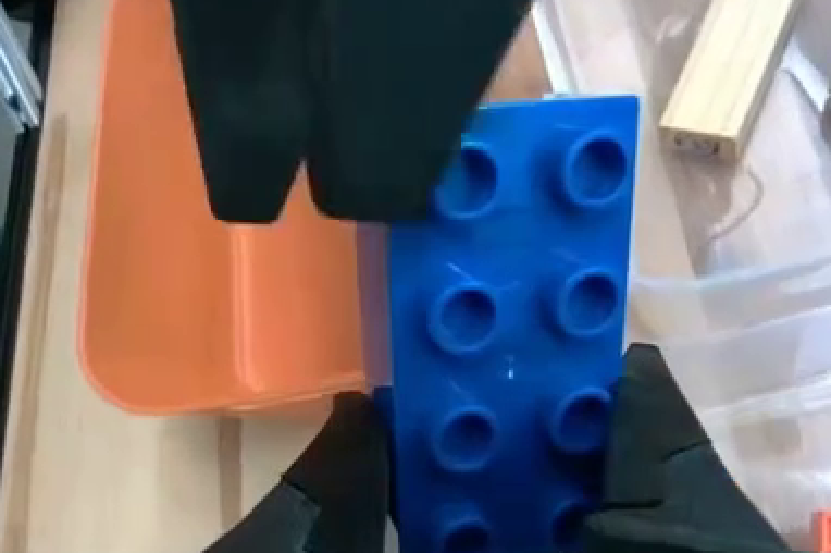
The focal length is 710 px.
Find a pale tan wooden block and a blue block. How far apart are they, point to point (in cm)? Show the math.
Pale tan wooden block: at (721, 88), depth ≈ 22.6 cm
Blue block: at (503, 273), depth ≈ 8.6 cm
Difference in the image plane ≈ 12.4 cm
Depth difference = 22.6 − 8.6 = 14.0 cm
Distance = √(difference in the image plane² + depth difference²) = √(12.4² + 14.0²) = 18.7 cm
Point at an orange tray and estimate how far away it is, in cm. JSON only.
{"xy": [218, 301], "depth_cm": 29.6}
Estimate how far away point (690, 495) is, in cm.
6.6
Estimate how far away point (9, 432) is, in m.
0.355
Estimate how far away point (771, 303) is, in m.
0.217
